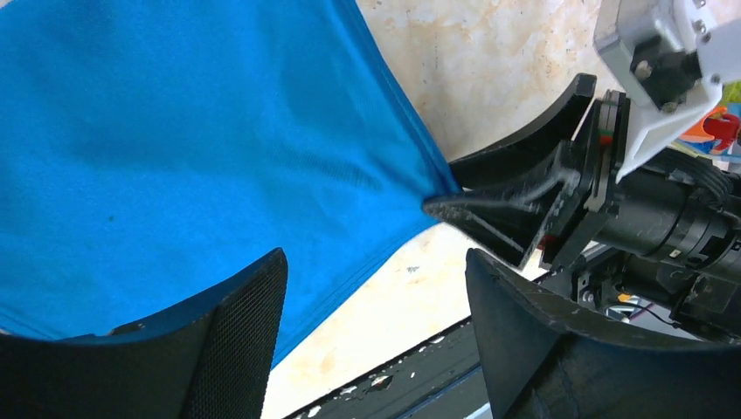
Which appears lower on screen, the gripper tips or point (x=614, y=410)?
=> Point (x=614, y=410).
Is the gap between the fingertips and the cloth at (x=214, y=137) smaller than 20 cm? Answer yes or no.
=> Yes.
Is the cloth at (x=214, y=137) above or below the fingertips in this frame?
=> Above.
